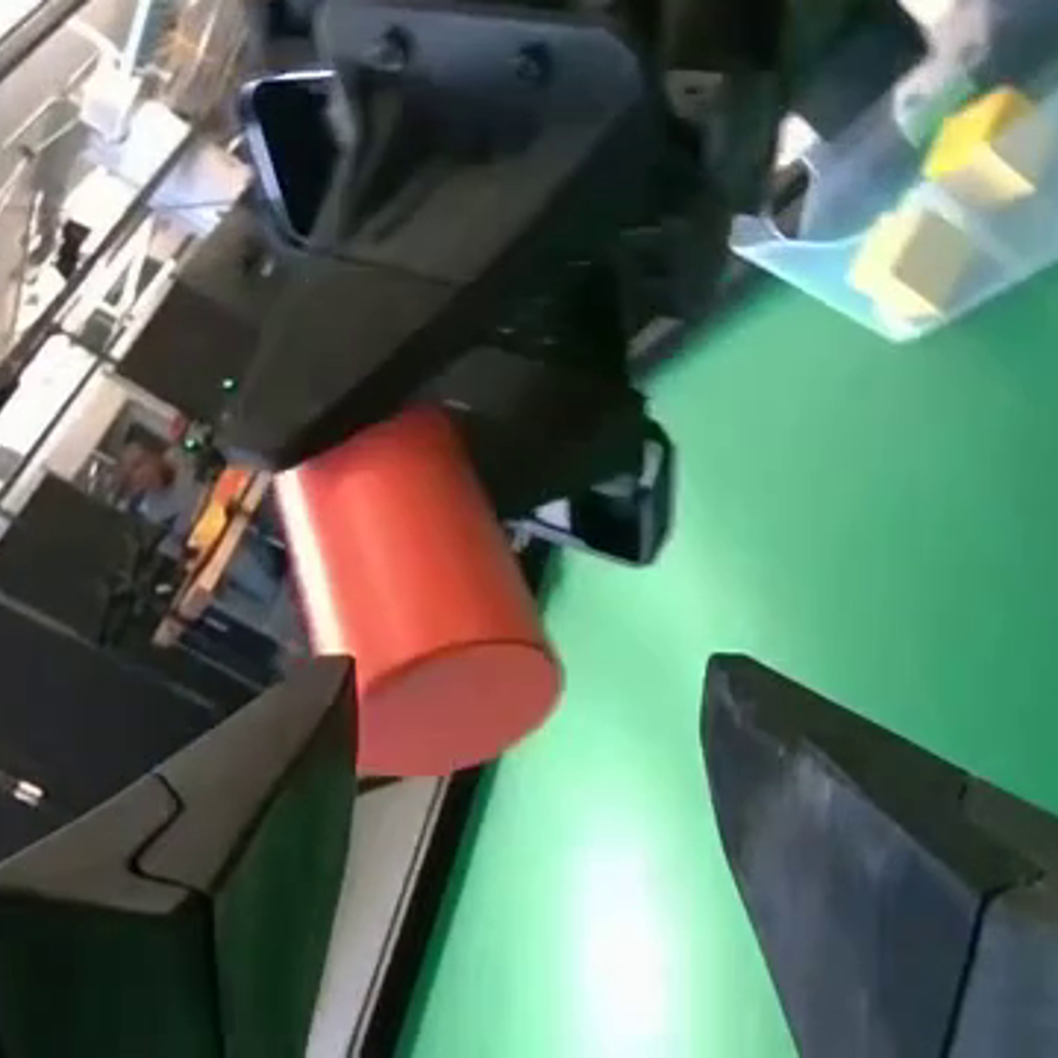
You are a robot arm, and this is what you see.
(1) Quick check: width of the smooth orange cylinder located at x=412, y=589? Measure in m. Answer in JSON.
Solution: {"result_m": 0.030}
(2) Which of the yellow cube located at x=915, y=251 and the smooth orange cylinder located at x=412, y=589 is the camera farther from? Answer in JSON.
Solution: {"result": "yellow cube"}
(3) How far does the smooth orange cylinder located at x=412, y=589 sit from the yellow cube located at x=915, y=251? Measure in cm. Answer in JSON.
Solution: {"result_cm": 30.7}
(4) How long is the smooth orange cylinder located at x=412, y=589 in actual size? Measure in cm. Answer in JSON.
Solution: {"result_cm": 4.9}
